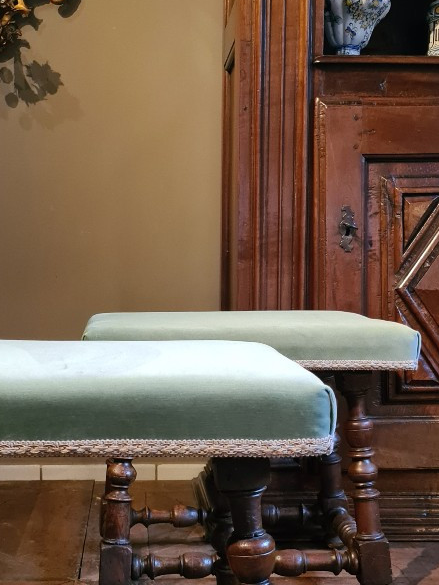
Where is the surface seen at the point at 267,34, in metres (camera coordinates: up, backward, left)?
(0.57, -1.76, -0.10)

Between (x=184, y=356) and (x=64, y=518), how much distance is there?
120 cm

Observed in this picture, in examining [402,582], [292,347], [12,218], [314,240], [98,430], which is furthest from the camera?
[12,218]

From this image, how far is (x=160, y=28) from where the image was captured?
2.20 meters

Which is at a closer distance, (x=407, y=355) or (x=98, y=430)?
(x=98, y=430)

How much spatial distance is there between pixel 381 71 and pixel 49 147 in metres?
0.94

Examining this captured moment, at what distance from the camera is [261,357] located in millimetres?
810

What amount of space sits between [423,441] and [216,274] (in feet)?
2.54

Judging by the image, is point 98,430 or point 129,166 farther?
point 129,166

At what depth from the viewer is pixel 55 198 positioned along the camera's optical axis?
7.09 feet

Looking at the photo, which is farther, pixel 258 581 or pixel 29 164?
pixel 29 164

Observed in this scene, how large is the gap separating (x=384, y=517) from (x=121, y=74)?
1383mm

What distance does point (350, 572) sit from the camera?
4.43ft

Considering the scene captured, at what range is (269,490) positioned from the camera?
1.70 metres

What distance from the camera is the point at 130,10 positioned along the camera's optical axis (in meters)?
2.18

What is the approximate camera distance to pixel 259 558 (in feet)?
2.38

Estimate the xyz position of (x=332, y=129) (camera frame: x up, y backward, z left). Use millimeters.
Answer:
(352, -1726, -244)

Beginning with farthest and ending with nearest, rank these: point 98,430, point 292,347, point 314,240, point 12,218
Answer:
point 12,218
point 314,240
point 292,347
point 98,430

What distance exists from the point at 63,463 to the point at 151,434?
1.56 metres

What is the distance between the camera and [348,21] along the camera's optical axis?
186cm

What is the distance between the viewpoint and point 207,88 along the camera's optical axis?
7.24 feet

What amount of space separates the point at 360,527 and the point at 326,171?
30.6 inches

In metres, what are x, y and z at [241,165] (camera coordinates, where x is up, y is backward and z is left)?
(0.29, -1.79, -0.05)
